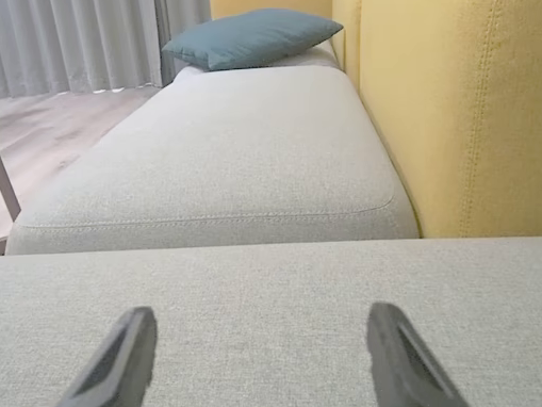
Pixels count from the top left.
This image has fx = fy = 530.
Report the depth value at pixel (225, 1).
9.5ft
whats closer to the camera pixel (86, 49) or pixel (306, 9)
pixel (306, 9)
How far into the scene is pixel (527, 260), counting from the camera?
1.4ft
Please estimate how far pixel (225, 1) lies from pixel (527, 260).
9.0ft
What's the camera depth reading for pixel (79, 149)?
7.9ft
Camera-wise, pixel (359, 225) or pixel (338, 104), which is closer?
pixel (359, 225)
